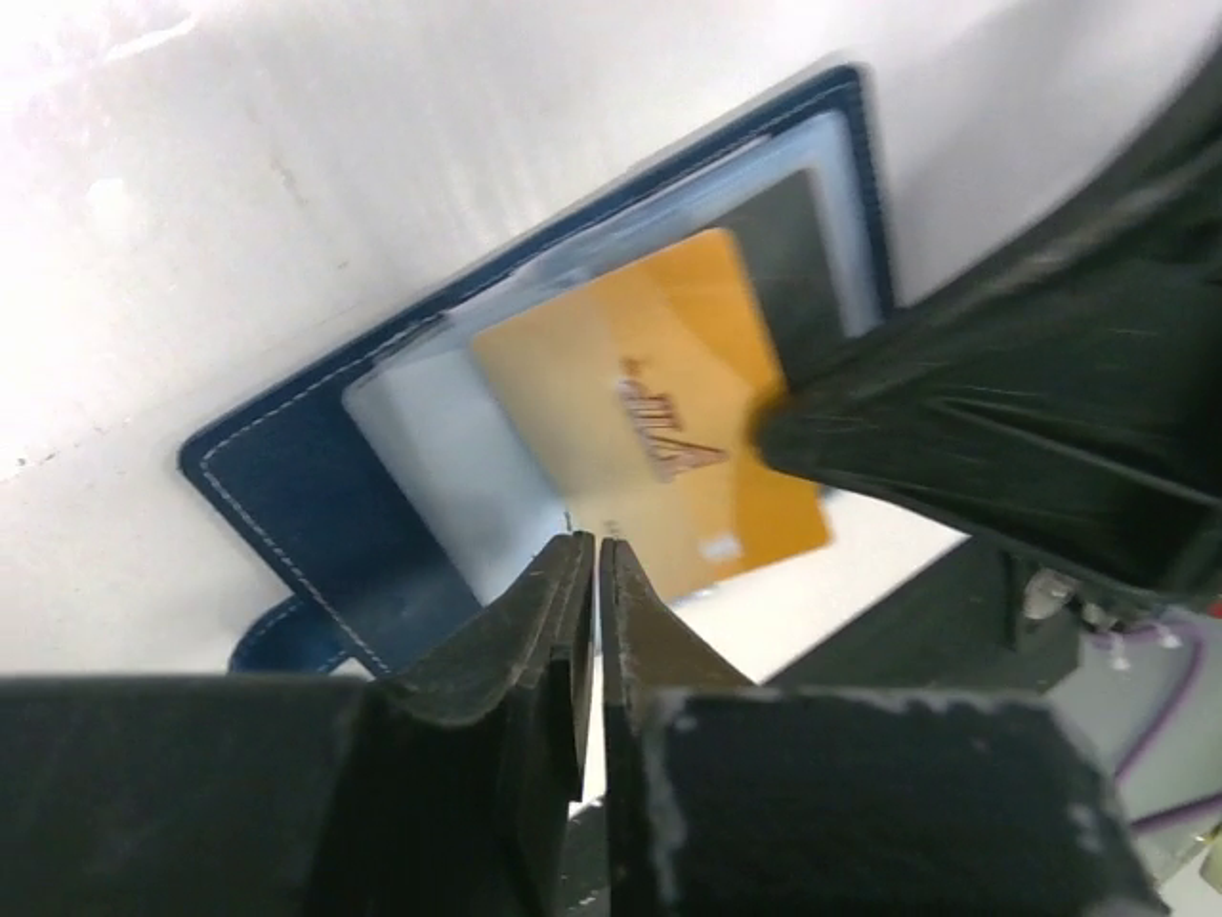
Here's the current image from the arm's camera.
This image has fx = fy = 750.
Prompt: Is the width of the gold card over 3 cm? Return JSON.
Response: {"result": true}

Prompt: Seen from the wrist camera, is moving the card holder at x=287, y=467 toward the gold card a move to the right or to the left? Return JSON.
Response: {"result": "right"}

